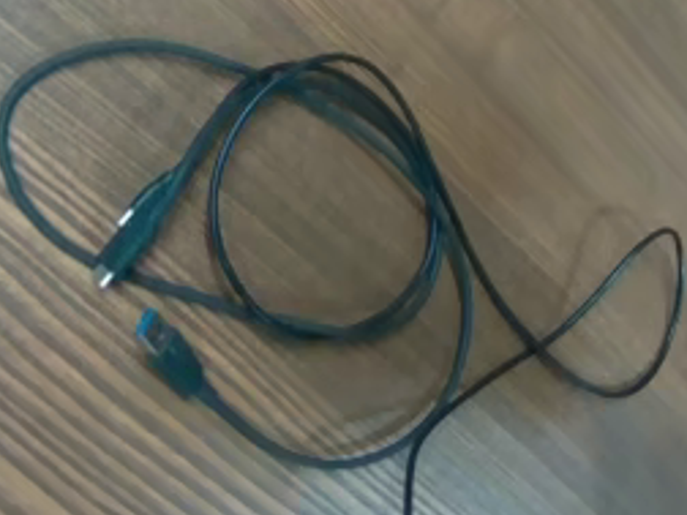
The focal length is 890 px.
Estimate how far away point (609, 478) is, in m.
0.457
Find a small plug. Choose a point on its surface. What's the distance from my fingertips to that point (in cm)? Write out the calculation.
Where the fingertips would meet: pixel (335, 475), depth ≈ 9.5 cm
Small plug: pixel (175, 363), depth ≈ 34.1 cm
Forward = object depth - fingertip depth = 34.1 - 9.5 = 24.6 cm
Right of the fingertips ≈ -6.4 cm
Down from the fingertips ≈ 4.4 cm
Total distance = √(forward² + right² + down²) = √(24.6² + (-6.4)² + 4.4²) = 25.8 cm
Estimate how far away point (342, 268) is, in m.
0.389
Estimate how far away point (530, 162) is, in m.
0.458
